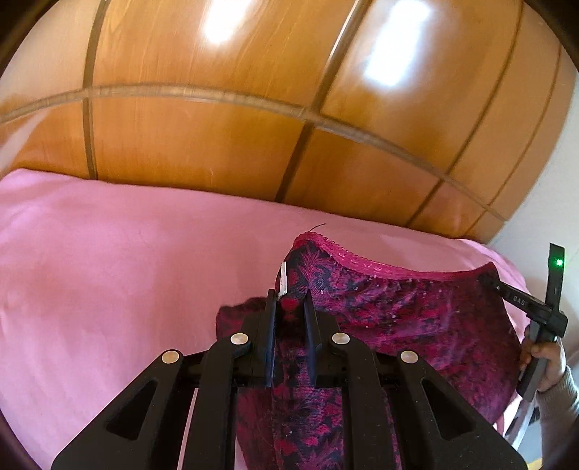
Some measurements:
Tell me the distance between point (244, 336) and point (122, 311). (Unit: centimeters) Answer in a sentence.
The Euclidean distance from point (244, 336) to point (122, 311) measures 15.6 cm.

Tell me the distance between point (210, 170) and point (239, 82). (Unit: centimeters) Answer in a sentence.
The Euclidean distance from point (210, 170) to point (239, 82) measures 15.4 cm.

Tell me the distance between point (414, 206) and point (268, 70). (Unit: centimeters) Answer in a sentence.
The Euclidean distance from point (414, 206) to point (268, 70) measures 46.2 cm.

Say whether point (239, 82) sits closer to the lens than point (244, 336) does. Answer yes or no.
No.

Determine whether point (210, 170) is positioned at a distance of less than 70 cm from the camera. Answer yes or no.
Yes.

Of point (153, 247) and point (414, 206), which has the smaller depth? Answer in a sentence.
For point (153, 247) versus point (414, 206), closer to the camera is point (153, 247).

